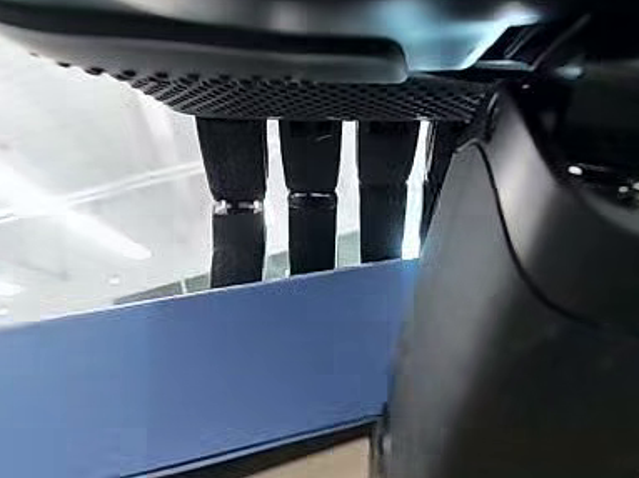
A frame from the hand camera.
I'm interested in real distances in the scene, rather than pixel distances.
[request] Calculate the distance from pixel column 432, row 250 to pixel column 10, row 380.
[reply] 84 mm
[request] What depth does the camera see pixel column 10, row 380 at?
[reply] 101 mm
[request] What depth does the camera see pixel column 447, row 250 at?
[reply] 63 mm
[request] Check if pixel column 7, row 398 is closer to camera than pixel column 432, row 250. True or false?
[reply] False
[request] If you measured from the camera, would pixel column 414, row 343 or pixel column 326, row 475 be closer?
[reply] Pixel column 414, row 343
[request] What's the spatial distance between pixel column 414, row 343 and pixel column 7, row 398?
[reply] 78 mm
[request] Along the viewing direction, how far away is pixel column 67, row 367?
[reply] 102 mm
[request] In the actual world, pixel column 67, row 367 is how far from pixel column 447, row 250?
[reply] 78 mm
